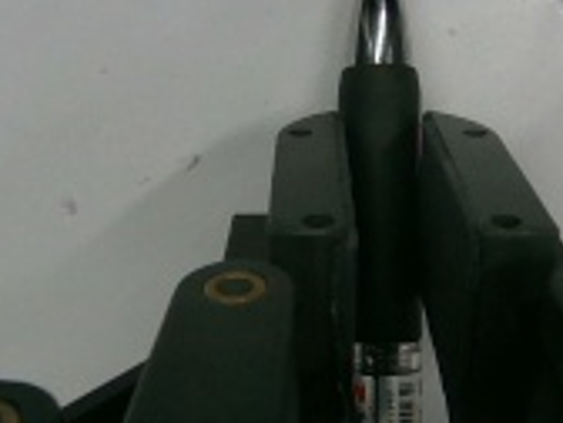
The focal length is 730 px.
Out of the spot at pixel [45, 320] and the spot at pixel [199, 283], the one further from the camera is the spot at pixel [45, 320].
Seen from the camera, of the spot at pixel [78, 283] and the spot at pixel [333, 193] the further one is the spot at pixel [78, 283].
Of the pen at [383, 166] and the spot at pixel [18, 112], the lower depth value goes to the pen at [383, 166].
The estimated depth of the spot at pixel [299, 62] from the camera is 11 cm.
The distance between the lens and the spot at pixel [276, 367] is 6 cm.
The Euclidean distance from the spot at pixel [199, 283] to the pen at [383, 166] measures 3 cm.
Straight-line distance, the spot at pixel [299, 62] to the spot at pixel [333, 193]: 4 cm.
